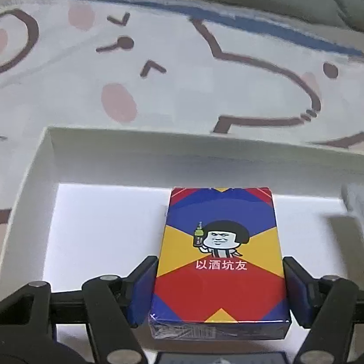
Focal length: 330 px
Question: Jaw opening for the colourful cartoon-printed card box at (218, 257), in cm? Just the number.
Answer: 5.4

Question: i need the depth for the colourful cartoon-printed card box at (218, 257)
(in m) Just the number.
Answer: 0.141

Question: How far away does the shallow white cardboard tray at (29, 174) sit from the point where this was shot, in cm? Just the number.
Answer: 14.6

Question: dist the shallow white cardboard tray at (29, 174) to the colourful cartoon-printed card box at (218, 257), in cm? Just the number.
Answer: 10.3

